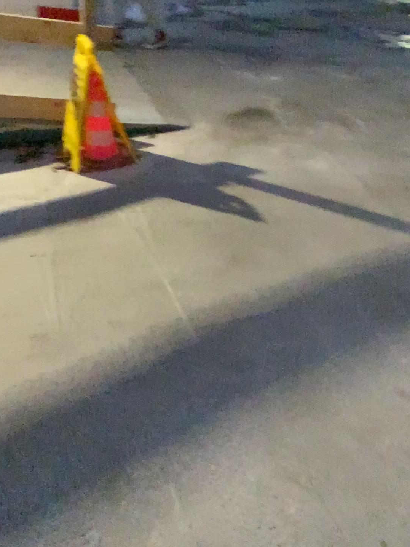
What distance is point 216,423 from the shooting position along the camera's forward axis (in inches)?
69.7

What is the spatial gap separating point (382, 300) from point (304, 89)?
2.73 m

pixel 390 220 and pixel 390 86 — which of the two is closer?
pixel 390 220

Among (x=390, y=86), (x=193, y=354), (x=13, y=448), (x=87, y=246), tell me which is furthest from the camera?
(x=390, y=86)

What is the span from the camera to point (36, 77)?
4.11 metres

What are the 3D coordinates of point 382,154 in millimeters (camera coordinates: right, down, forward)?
(1050, -704, 3541)

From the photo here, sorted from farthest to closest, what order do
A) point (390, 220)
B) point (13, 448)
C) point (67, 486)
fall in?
point (390, 220), point (13, 448), point (67, 486)

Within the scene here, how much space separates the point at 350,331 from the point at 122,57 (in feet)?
12.1

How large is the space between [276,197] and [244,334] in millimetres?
1099

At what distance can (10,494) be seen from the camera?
1583 mm

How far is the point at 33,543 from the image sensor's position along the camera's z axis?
1469 mm

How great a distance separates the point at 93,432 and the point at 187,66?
12.6ft

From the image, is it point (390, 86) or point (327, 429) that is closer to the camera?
point (327, 429)

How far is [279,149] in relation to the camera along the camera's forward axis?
11.6 feet

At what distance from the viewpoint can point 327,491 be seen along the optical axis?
61.9 inches

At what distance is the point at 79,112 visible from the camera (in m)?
3.13

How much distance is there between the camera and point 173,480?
63.3 inches

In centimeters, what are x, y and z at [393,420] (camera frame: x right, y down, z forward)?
(56, 44, 178)

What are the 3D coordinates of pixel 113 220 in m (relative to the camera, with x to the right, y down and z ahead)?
(-0.42, -0.24, 2.79)

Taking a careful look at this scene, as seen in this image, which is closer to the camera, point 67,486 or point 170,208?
point 67,486

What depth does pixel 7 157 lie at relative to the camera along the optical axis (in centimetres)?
335

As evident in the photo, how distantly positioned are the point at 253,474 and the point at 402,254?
1369mm

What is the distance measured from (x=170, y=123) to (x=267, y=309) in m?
1.91
